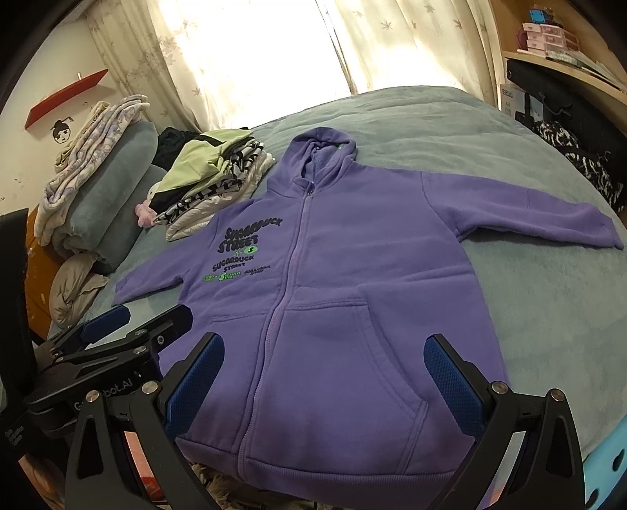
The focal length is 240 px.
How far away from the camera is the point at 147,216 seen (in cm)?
82.2

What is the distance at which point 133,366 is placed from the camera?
8.9cm

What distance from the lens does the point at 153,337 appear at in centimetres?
11.9

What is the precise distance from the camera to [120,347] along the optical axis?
95 mm

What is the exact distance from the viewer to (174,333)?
0.14 meters
